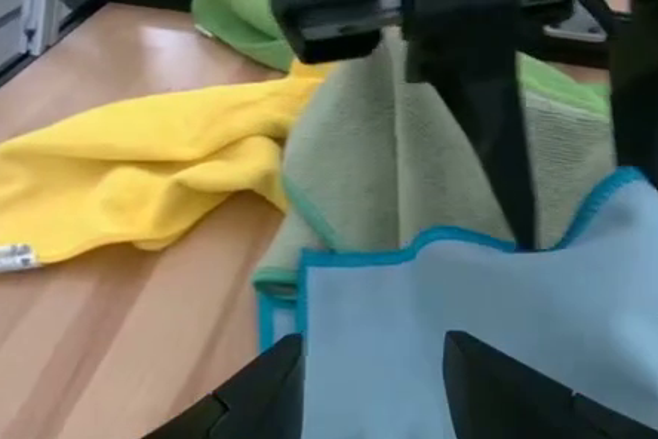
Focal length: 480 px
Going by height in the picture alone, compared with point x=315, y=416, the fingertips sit higher.
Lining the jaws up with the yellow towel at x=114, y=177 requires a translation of 13.0 centimeters left and 1.0 centimeters up.
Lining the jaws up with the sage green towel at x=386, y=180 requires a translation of 1.6 centimeters right and 1.6 centimeters up.
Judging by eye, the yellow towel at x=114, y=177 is 26.7 centimeters from the camera.
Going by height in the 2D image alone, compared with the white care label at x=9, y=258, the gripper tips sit lower.
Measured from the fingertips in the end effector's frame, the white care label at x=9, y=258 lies 16.7 centimeters left, 2.2 centimeters down and 12.5 centimeters forward.
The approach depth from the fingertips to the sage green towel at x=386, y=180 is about 12.6 centimeters.
